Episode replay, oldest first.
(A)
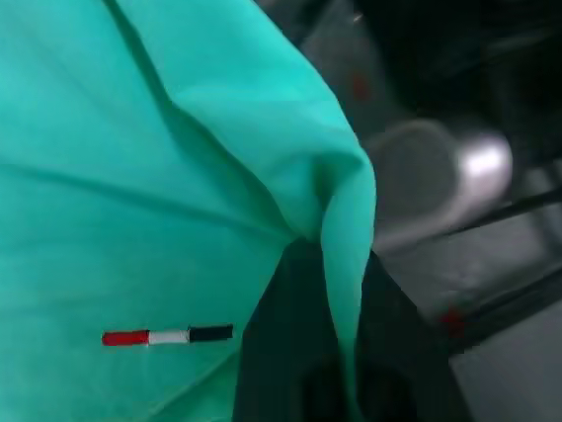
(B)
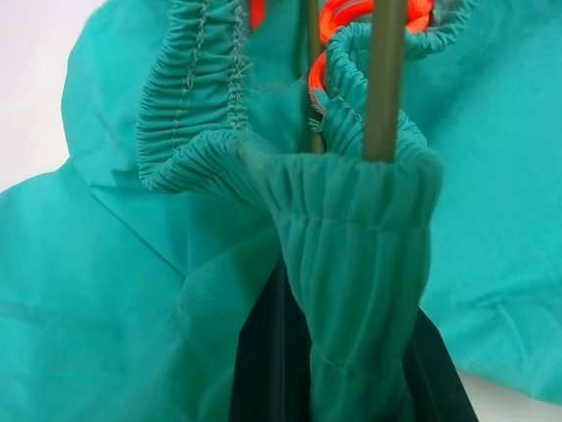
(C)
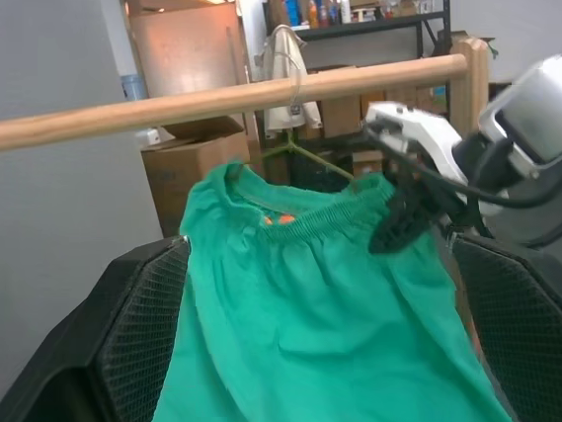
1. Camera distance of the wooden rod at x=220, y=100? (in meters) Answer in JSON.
{"estimate_m": 0.352}
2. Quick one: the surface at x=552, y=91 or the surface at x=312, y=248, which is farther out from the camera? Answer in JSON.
{"estimate": "surface at x=312, y=248"}
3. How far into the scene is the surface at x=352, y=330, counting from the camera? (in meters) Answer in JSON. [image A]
{"estimate_m": 0.062}
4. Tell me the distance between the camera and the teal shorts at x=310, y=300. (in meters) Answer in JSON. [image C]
{"estimate_m": 0.351}
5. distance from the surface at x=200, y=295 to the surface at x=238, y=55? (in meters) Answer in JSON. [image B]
{"estimate_m": 0.062}
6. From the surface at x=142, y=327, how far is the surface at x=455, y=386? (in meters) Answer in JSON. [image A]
{"estimate_m": 0.080}
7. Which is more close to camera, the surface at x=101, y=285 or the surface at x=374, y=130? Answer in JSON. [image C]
{"estimate": "surface at x=101, y=285"}
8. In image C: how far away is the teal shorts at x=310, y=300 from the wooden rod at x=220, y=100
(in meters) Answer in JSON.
{"estimate_m": 0.197}
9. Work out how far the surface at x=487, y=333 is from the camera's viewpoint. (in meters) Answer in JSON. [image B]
{"estimate_m": 0.115}
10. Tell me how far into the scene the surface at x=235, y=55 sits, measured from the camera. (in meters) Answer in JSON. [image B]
{"estimate_m": 0.099}
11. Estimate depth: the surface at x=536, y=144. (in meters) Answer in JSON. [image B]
{"estimate_m": 0.120}
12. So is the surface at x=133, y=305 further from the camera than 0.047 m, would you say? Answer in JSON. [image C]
{"estimate": true}
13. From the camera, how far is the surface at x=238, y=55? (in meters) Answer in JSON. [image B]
{"estimate_m": 0.100}
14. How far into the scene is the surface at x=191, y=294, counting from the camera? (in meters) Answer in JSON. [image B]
{"estimate_m": 0.102}
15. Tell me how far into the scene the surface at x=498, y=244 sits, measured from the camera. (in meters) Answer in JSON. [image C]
{"estimate_m": 0.086}
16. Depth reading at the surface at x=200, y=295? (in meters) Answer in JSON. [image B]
{"estimate_m": 0.101}
